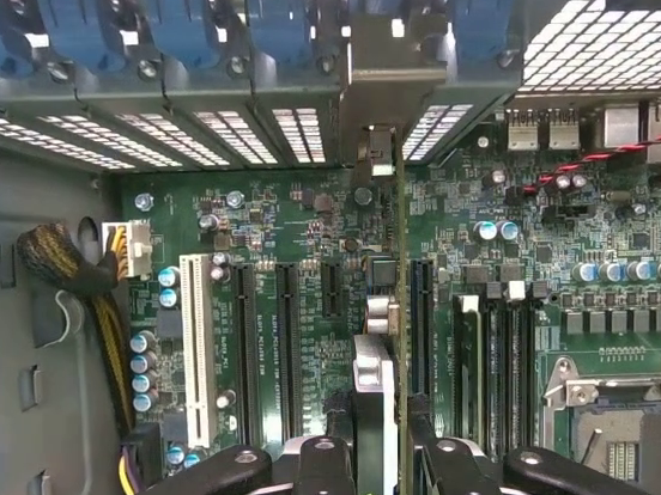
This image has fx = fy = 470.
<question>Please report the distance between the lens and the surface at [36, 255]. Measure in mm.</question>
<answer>151 mm</answer>
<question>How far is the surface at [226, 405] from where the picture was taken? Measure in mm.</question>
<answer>216 mm</answer>
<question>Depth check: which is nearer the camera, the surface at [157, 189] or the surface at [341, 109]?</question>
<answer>The surface at [341, 109]</answer>
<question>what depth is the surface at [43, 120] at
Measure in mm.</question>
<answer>125 mm</answer>
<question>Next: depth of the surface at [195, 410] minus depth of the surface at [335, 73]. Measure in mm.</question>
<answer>95 mm</answer>
